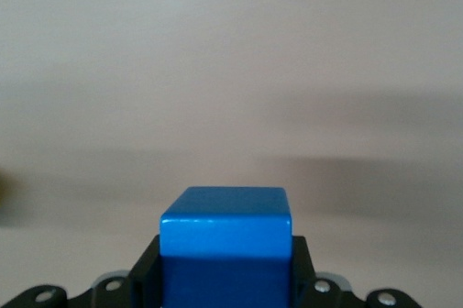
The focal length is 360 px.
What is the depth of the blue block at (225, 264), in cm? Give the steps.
Real span ≈ 4.9 cm
Edge pixels: (162, 264), (290, 264)
Span in the image = 290 − 162 = 128 px
Distance from the camera = focal length × real span / span in the image = 360 × 4.9 / 128 = 13.8 cm
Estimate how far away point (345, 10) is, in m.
0.288
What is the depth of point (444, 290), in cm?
33.0
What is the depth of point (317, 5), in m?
0.290
